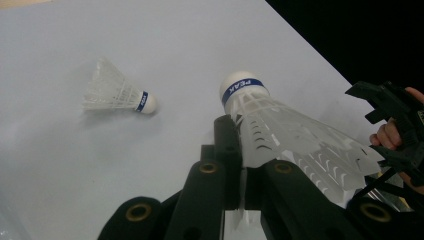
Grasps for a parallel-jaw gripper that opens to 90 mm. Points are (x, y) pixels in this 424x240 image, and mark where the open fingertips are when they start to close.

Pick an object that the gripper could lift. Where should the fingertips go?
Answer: [[94, 122], [117, 64]]

